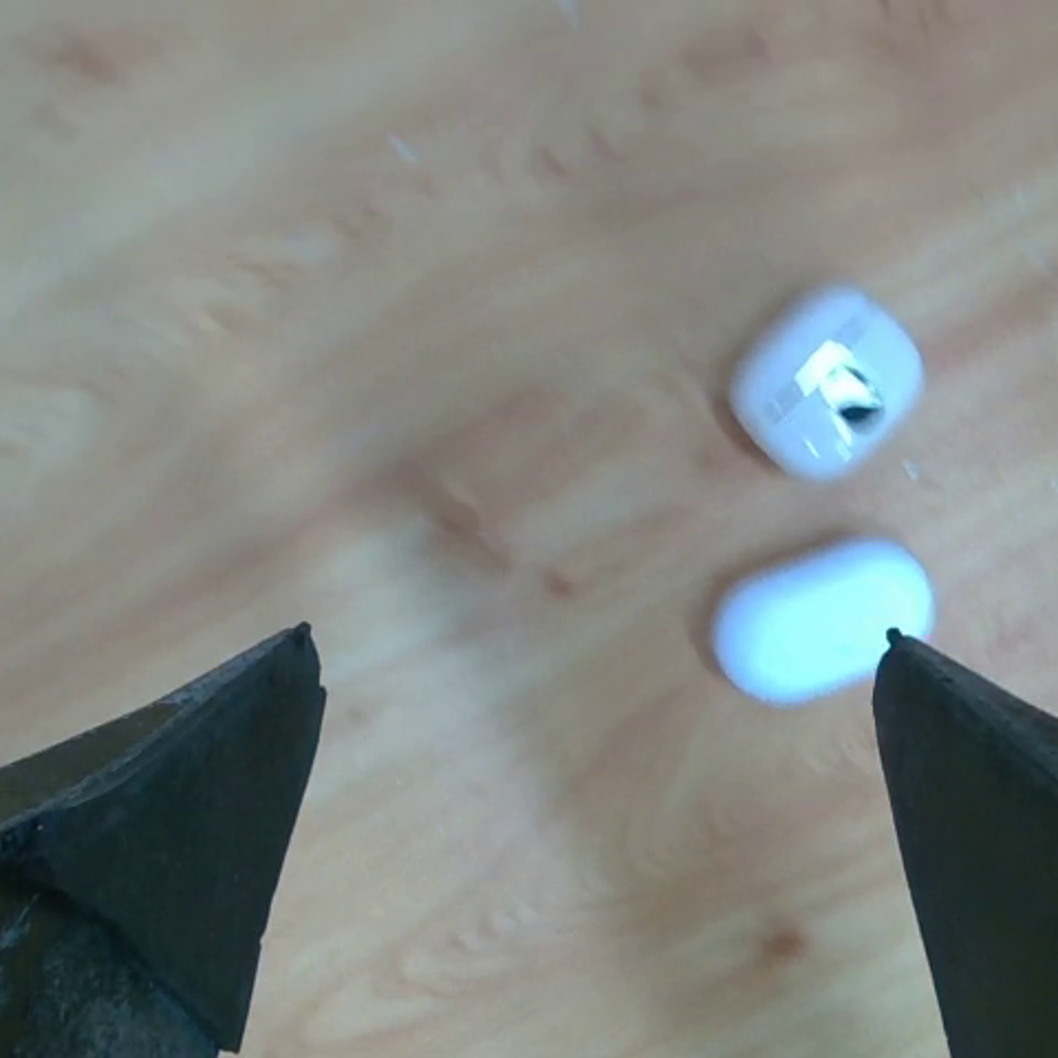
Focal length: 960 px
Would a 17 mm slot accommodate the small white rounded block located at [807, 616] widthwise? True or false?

False.

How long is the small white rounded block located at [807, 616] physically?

67 mm.

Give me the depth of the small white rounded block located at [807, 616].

287 mm.

